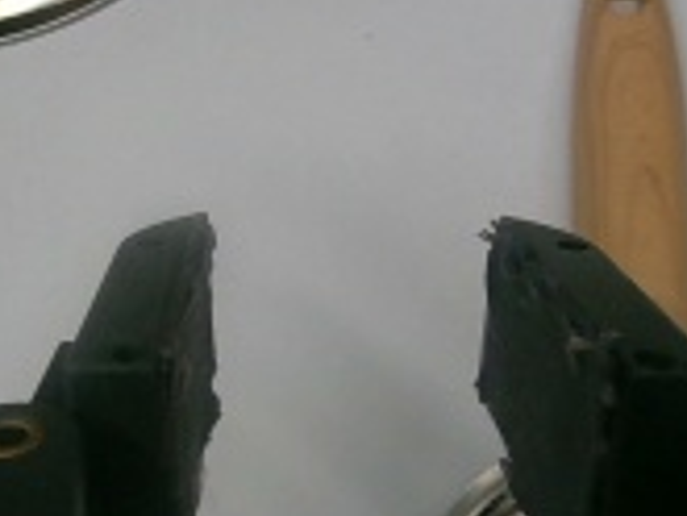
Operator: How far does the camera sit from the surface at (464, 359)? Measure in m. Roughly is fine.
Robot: 0.19 metres
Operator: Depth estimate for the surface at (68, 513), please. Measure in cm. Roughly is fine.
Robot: 6 centimetres
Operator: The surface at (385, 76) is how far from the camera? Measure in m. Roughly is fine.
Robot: 0.24 metres
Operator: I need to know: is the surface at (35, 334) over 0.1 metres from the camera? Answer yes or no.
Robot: yes
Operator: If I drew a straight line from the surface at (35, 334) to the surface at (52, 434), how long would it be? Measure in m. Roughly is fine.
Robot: 0.14 metres
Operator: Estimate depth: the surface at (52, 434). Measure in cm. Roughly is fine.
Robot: 7 centimetres
